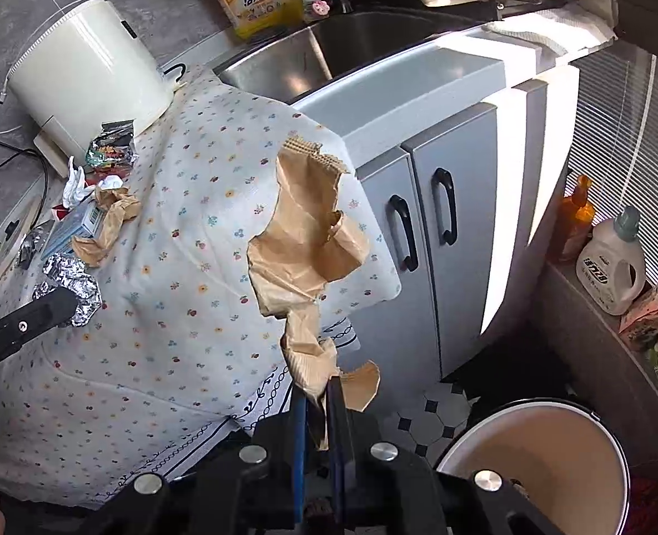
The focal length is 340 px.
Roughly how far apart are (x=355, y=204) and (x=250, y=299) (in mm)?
120

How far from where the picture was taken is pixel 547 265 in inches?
27.19

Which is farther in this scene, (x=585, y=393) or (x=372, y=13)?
(x=585, y=393)

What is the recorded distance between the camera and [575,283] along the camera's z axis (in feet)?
2.090

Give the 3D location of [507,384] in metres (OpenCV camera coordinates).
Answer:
(0.542, 0.337, 0.880)

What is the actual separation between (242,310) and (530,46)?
415 mm

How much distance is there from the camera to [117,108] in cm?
40.0

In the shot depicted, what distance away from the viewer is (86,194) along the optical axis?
0.340 meters

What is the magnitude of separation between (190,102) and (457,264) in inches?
17.65

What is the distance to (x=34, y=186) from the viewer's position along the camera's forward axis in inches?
22.35

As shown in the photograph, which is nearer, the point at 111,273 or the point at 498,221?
the point at 111,273

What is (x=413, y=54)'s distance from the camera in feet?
1.014

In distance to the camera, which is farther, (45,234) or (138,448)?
(45,234)

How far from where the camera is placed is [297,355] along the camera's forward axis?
114 mm

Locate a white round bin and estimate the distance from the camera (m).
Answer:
(535,475), 0.385 m

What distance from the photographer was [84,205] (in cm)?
33.1

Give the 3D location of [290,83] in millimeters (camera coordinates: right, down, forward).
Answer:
(-70, -363, 598)

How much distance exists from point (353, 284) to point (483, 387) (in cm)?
80.5
